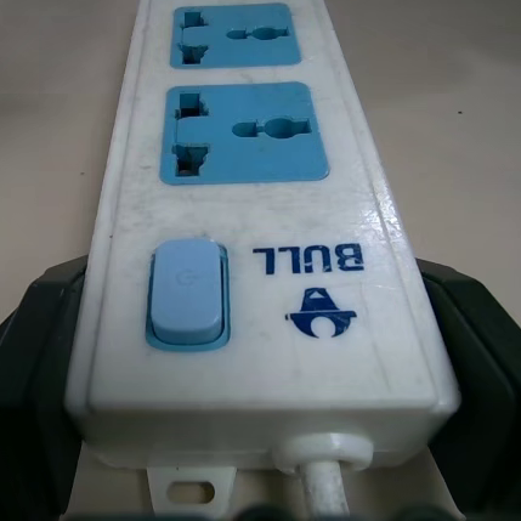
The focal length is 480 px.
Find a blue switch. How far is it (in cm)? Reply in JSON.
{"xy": [186, 295], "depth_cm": 7.0}
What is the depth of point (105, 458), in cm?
7.9
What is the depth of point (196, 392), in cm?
6.4
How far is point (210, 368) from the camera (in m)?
0.066
